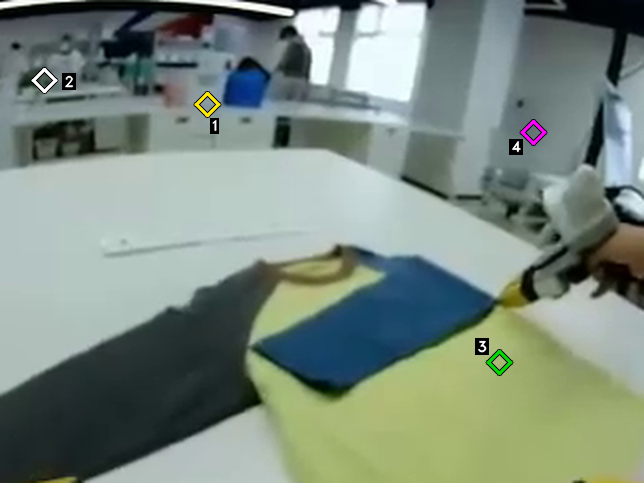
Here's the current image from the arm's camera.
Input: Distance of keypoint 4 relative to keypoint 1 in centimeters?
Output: The distance is about 364 cm.
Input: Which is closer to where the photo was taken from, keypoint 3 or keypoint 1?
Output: Pretty sure it's keypoint 3.
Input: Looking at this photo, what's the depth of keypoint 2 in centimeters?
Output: Roughly 430 cm from the viewpoint.
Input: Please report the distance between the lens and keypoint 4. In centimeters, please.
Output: Estimated at 432 cm.
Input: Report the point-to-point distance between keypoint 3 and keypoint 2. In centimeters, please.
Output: Straight line: 587 cm.
